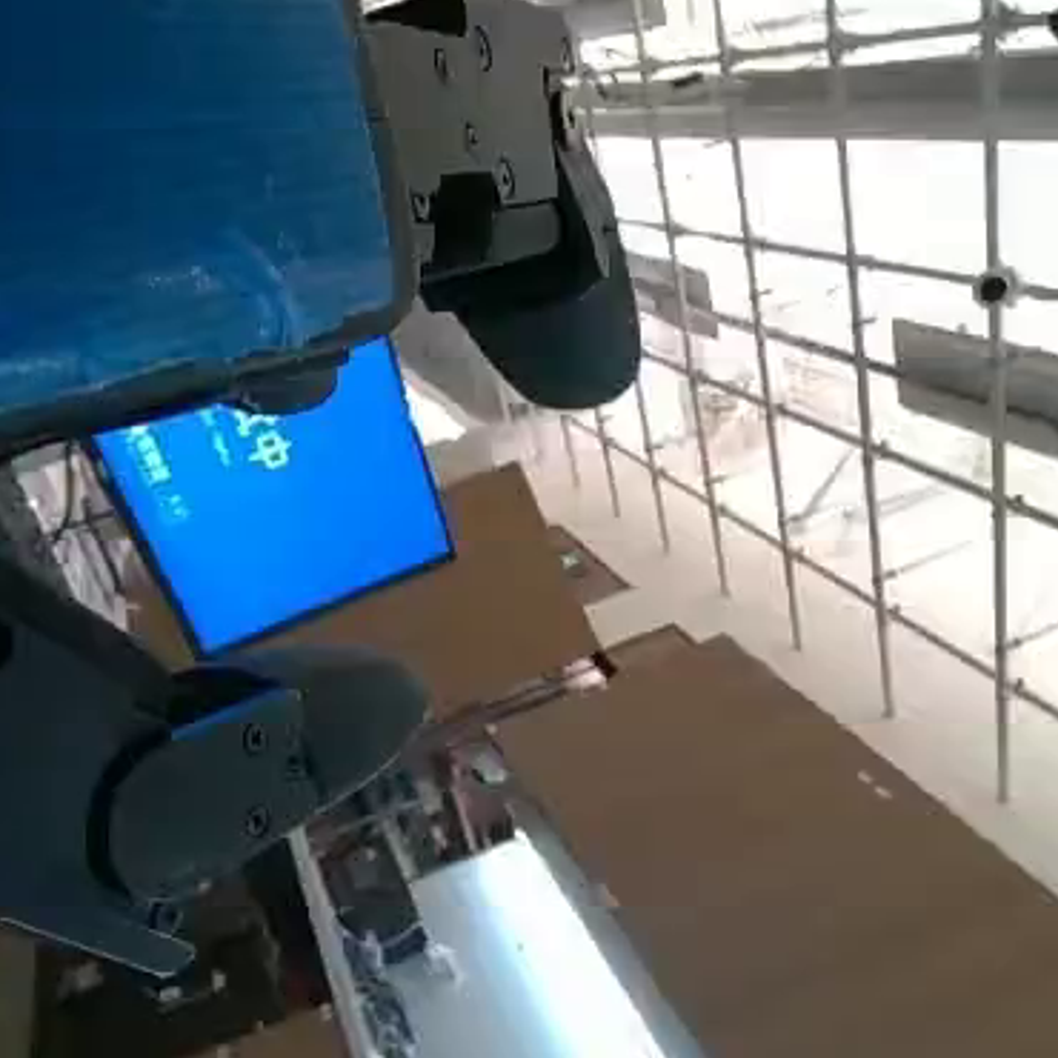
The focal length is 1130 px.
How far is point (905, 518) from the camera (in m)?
3.893
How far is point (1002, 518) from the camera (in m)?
3.426
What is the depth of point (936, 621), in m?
3.903
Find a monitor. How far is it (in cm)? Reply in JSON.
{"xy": [267, 518], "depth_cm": 138.5}
